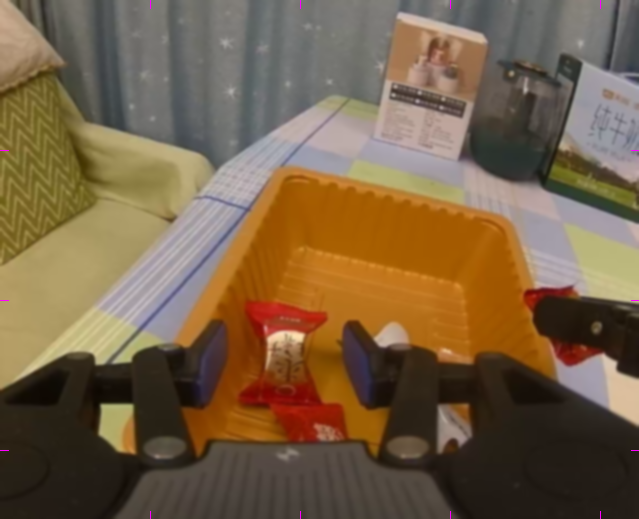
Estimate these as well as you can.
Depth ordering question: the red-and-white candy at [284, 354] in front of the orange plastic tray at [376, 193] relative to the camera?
yes
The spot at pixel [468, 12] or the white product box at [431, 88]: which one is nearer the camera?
the white product box at [431, 88]
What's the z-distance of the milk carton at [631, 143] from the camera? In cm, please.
46 centimeters
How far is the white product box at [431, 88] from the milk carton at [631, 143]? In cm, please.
32 centimeters
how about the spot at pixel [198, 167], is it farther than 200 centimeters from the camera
no
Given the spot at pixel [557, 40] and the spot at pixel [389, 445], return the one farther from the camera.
the spot at pixel [557, 40]
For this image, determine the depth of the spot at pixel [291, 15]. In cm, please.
72 centimeters
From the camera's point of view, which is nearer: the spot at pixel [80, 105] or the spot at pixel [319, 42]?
the spot at pixel [319, 42]
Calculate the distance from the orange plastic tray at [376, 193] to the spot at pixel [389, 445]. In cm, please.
29 centimeters
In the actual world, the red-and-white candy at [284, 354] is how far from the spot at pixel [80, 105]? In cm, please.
112 centimeters
